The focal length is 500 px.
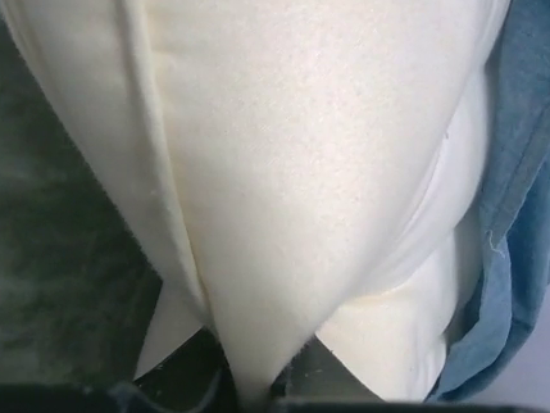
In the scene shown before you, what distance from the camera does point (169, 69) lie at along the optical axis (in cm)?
9.4

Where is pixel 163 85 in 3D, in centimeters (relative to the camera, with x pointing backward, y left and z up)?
(-9.4, 2.0, 2.2)

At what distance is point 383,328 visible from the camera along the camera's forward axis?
0.540 ft

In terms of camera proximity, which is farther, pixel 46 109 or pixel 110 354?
pixel 110 354

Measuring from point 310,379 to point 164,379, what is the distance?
24 mm

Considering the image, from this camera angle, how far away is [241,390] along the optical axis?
0.078m

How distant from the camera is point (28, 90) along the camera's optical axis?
17.1 centimetres

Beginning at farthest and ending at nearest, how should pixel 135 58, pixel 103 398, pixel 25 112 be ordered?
pixel 25 112 > pixel 135 58 > pixel 103 398

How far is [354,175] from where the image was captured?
106 millimetres

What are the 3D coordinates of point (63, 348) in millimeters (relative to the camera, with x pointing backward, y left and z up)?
(-191, 81, -55)

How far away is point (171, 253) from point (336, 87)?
0.048 m

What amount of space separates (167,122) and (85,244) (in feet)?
0.383

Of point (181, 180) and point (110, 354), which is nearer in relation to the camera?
point (181, 180)

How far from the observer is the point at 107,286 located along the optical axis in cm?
20.3

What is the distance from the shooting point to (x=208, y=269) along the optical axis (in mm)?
93

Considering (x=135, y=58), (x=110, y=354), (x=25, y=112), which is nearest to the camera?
(x=135, y=58)

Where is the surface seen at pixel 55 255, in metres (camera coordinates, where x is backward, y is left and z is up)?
(-0.185, 0.080, -0.018)

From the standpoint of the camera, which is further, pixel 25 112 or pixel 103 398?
pixel 25 112

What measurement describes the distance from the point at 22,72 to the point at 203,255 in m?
0.116

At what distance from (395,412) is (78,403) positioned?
0.021 m

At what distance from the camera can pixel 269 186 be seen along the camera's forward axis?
0.316 ft

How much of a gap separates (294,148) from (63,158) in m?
0.116

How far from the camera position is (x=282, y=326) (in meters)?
0.094
